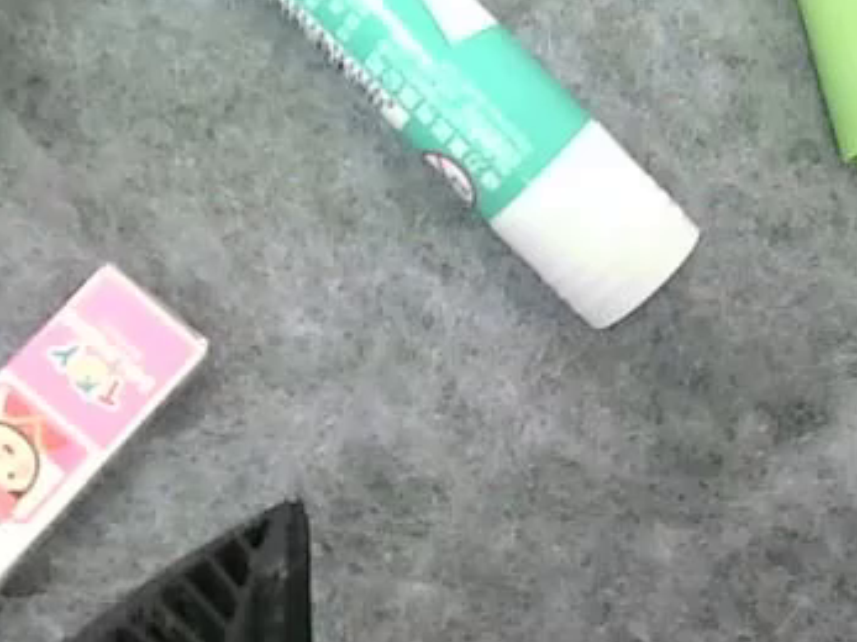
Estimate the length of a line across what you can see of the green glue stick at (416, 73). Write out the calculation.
Actual span: about 1.9 cm
Opposite edges: (378, 110), (485, 8)
Apparent span = sqrt((485 - 378)^2 + (110 - 8)^2) = 148 px
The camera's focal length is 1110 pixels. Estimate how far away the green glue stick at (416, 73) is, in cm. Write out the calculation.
Depth = focal length * actual span / apparent span = 1110 * 1.9 / 148 = 14.2 cm
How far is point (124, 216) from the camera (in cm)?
14.6
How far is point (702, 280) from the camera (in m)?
0.167
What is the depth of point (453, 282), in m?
0.157
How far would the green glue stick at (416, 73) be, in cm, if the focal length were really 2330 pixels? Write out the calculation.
Depth = focal length * actual span / apparent span = 2330 * 1.9 / 148 = 29.9 cm
